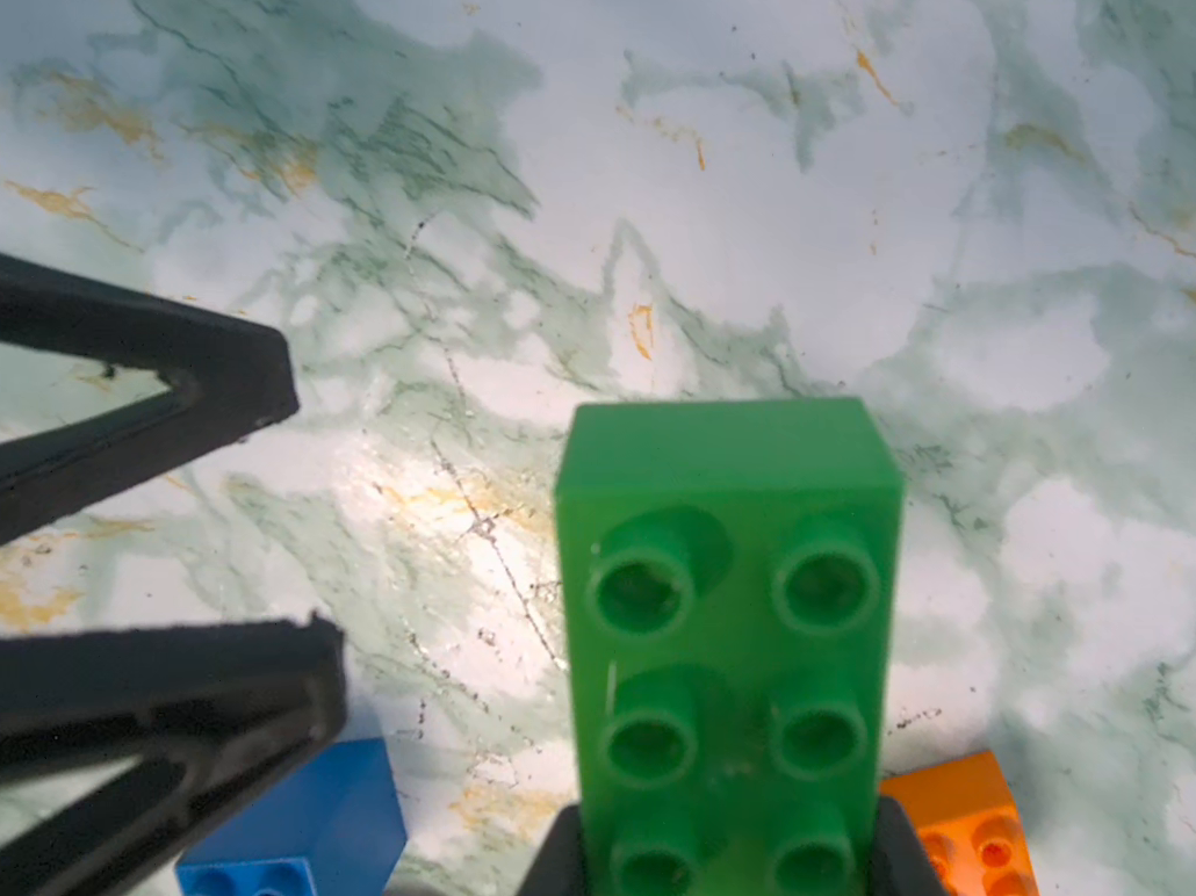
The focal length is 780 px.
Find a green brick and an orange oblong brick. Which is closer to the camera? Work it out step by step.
Green brick: at (725, 504), depth ≈ 7.0 cm
Orange oblong brick: at (957, 800), depth ≈ 19.3 cm
Compare the depths: 7.0 < 19.3
Answer: green brick
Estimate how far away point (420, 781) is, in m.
0.21
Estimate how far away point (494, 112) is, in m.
0.17
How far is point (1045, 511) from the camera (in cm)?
18.9
